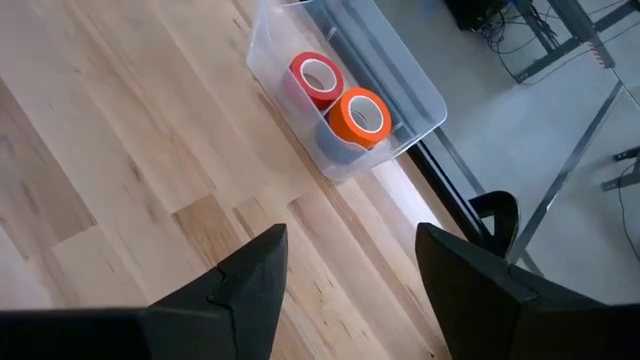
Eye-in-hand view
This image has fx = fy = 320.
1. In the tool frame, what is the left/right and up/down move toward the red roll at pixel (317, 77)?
Move the gripper 2.1 centimeters to the left and 3.7 centimeters up.
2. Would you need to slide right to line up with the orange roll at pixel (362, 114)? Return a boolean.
True
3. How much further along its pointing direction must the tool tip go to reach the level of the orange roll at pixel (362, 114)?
24.6 centimeters or so.
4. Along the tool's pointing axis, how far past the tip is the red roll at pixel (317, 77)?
About 29.1 centimeters along the axis.
